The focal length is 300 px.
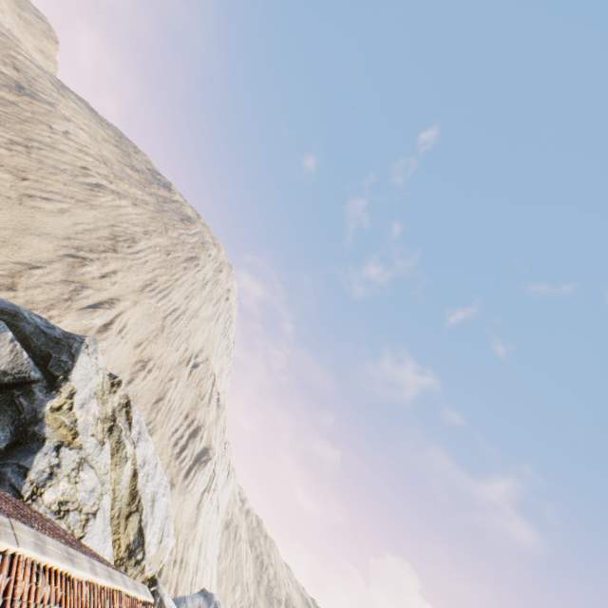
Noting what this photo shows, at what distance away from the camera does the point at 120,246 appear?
41719 mm

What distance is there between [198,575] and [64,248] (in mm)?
39488

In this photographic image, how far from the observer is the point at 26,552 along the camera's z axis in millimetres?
3930

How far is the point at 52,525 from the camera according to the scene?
8.01 metres

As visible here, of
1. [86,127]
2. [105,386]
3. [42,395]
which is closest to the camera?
[42,395]

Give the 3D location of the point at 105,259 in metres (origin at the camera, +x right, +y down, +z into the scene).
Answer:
(-24.54, -5.47, 37.66)

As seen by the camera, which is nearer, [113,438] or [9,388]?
[9,388]

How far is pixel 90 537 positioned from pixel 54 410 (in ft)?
16.6

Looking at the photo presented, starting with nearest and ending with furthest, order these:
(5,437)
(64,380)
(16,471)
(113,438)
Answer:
(16,471), (5,437), (64,380), (113,438)

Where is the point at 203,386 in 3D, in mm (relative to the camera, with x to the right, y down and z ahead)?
(-17319, 14200, 52531)

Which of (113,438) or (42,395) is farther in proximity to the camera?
(113,438)

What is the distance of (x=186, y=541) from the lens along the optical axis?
34.1 metres

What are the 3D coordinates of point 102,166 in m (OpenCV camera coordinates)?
(-31.52, -21.44, 47.47)

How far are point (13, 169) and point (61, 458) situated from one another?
33.7m

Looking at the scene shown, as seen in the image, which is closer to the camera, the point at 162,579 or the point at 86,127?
the point at 162,579

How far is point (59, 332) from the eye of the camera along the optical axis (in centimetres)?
1559

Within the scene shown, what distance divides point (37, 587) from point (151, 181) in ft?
249

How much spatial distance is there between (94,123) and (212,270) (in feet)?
116

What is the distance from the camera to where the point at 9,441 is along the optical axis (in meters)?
10.8

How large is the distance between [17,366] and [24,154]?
110ft

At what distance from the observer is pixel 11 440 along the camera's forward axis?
36.1ft

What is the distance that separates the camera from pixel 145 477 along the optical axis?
629 inches

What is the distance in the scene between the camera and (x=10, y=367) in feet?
40.4
